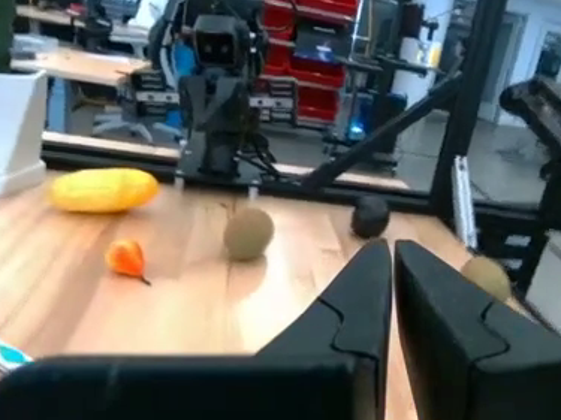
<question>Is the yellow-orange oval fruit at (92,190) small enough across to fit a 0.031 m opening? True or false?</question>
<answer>false</answer>
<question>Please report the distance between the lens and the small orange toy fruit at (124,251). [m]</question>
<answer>The depth of the small orange toy fruit at (124,251) is 0.455 m.</answer>
